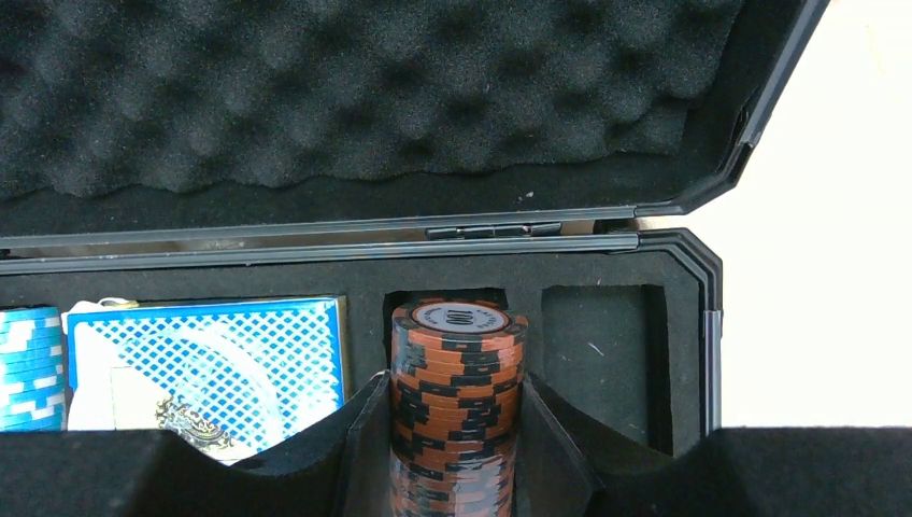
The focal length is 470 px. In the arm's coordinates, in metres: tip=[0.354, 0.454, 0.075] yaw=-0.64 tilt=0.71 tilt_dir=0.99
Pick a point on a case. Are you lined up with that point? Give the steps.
Case: pixel (77, 241)
Going straight down, the gripper lands at: (456, 379)
Gap right in the picture ≈ -0.125 m
Gap up in the picture ≈ 0.044 m
Picture right, in the arm's axes = (cos(yaw), sin(yaw)) = (cos(-0.64), sin(-0.64)) = (0.802, -0.597)
Picture up, in the arm's axes = (-sin(yaw), cos(yaw)) = (0.597, 0.802)
Move = gap right * picture right + gap up * picture up = -0.125 * (0.802, -0.597) + 0.044 * (0.597, 0.802) = (-0.074, 0.110) m
Goal = tip + move = (0.354, 0.454) + (-0.074, 0.110) = (0.280, 0.564) m
Distance to move = sqrt((-0.074)^2 + 0.110^2) = 0.133 m
Lined up (within 0.02 m)? 0.133 >= 0.02, so no
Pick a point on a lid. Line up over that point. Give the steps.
Lid: pixel (203, 113)
Going straight down, the gripper lands at: (456, 379)
Gap right in the picture ≈ -0.073 m
Gap up in the picture ≈ 0.081 m
Picture right, in the arm's axes = (cos(yaw), sin(yaw)) = (cos(-0.64), sin(-0.64)) = (0.802, -0.597)
Picture up, in the arm's axes = (-sin(yaw), cos(yaw)) = (0.597, 0.802)
Move = gap right * picture right + gap up * picture up = -0.073 * (0.802, -0.597) + 0.081 * (0.597, 0.802) = (-0.010, 0.109) m
Goal = tip + move = (0.354, 0.454) + (-0.010, 0.109) = (0.344, 0.563) m
Distance to move = sqrt((-0.010)^2 + 0.109^2) = 0.109 m
Lined up already (within 0.02 m)? 0.109 >= 0.02, so no
